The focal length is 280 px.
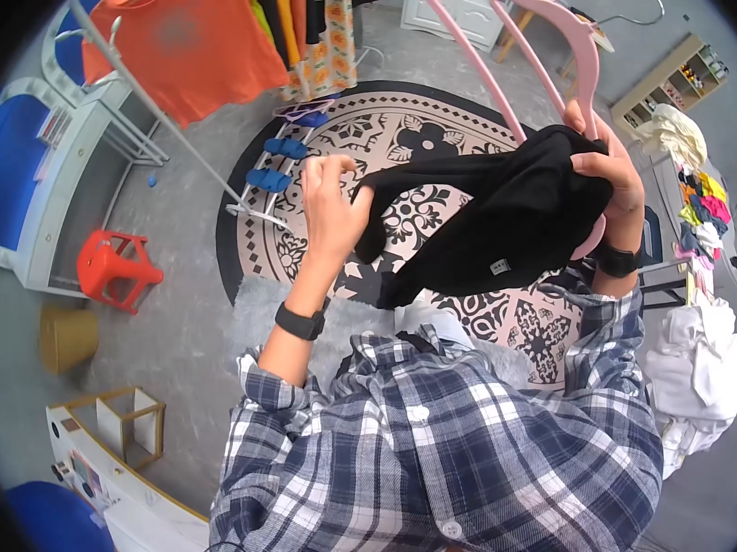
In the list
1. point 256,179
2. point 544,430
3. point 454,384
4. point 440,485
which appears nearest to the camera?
point 440,485

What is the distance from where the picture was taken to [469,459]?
149mm

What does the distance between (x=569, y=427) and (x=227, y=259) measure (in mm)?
1481

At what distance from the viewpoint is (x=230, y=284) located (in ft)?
4.25

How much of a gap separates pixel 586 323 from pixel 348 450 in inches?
11.80

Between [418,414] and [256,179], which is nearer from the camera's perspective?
[418,414]

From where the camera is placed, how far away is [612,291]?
224 mm

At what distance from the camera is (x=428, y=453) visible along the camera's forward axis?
15.9 centimetres

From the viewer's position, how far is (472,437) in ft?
0.55

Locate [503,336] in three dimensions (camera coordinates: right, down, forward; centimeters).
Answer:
(66.5, 29.6, 126.9)

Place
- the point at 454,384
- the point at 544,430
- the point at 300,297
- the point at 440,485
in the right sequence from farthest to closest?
the point at 300,297
the point at 454,384
the point at 544,430
the point at 440,485

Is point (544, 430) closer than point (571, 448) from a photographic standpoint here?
No

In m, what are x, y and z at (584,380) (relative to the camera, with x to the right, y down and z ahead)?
(0.221, 0.105, 0.213)

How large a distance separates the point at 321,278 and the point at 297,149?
1163 mm

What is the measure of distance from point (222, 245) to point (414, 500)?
1500 millimetres

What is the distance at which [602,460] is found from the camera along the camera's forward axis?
0.364 feet

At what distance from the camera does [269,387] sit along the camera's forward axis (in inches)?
11.01

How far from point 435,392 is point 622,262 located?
228 mm

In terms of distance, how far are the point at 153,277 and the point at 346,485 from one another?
1.62 m

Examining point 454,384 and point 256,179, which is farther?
point 256,179

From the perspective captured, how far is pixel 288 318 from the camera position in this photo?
12.21 inches

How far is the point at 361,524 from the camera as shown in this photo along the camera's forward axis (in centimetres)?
12.5

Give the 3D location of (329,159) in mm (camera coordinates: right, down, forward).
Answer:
(-43, -124, 282)
